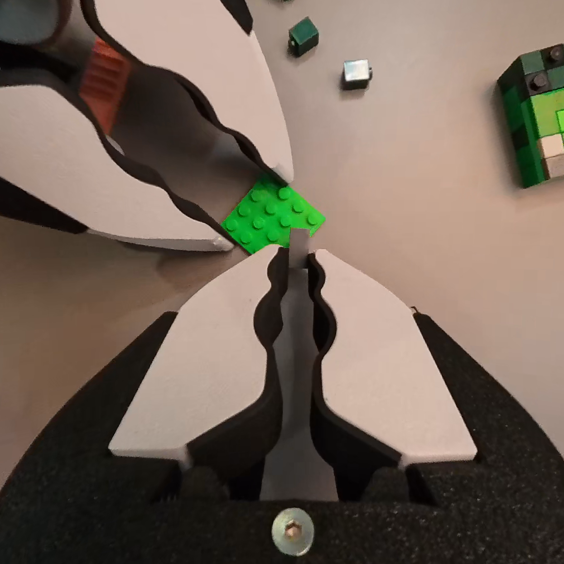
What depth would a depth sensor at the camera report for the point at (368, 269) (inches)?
around 6 inches
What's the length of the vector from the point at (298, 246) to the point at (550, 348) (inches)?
around 5 inches
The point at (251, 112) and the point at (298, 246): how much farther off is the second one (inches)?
around 1 inch
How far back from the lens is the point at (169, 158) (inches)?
around 6 inches
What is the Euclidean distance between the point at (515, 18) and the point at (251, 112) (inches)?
around 5 inches
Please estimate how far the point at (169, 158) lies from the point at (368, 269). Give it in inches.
around 4 inches
